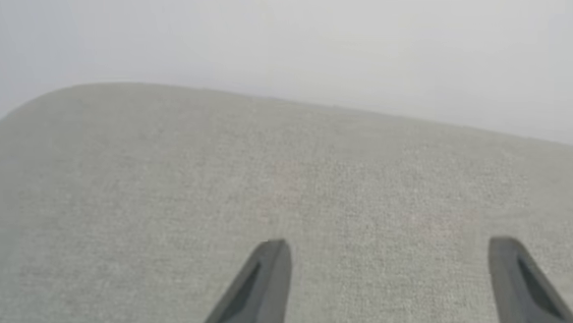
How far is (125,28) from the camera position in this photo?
0.667 meters

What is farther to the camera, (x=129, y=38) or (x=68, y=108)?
(x=129, y=38)

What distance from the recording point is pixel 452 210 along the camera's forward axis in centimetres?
33.4

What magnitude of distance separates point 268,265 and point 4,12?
700mm

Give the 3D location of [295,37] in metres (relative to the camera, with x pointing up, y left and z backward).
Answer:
(0.152, -0.013, -0.635)

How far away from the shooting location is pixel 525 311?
7.5 centimetres

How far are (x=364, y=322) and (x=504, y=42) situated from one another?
0.470 m

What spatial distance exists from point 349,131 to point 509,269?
0.353m

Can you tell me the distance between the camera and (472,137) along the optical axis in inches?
17.70

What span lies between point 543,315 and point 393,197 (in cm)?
27.4

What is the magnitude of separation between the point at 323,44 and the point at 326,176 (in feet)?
1.011

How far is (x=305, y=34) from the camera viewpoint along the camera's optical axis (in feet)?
2.072

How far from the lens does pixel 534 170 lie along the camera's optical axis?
1.286 ft

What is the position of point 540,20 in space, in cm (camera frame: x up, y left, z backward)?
(17.5, -30.6, -57.0)

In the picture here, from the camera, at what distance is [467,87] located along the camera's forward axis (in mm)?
627

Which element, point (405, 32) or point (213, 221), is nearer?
point (213, 221)

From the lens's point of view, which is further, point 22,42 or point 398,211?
point 22,42

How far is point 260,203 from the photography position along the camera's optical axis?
338mm

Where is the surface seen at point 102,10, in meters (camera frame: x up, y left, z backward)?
(0.178, 0.214, -0.661)

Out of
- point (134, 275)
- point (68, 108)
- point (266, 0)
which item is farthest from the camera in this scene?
point (266, 0)

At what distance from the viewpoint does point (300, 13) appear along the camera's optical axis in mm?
620

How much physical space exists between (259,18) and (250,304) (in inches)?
22.78

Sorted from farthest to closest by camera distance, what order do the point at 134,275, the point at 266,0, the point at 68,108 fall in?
the point at 266,0 > the point at 68,108 > the point at 134,275
